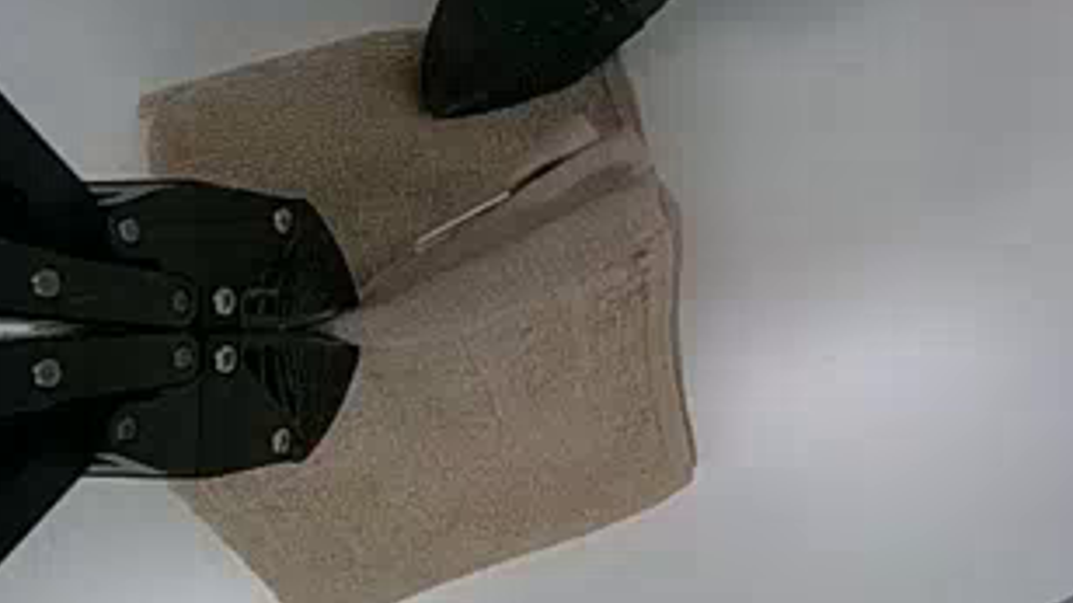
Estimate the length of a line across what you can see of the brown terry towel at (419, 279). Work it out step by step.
True span ≈ 22.6 cm
Edges: (396, 33), (448, 581)
Span in pixels = sqrt((448 - 396)^2 + (581 - 33)^2) = 550 px
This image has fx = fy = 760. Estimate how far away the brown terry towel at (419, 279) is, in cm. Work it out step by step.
Distance = focal length * true span / span in pixels = 760 * 22.6 / 550 = 31.2 cm
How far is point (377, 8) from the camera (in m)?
0.266
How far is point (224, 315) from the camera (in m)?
0.155
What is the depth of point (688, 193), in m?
0.330
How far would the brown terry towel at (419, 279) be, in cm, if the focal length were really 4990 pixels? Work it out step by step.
Distance = focal length * true span / span in pixels = 4990 * 22.6 / 550 = 205.0 cm
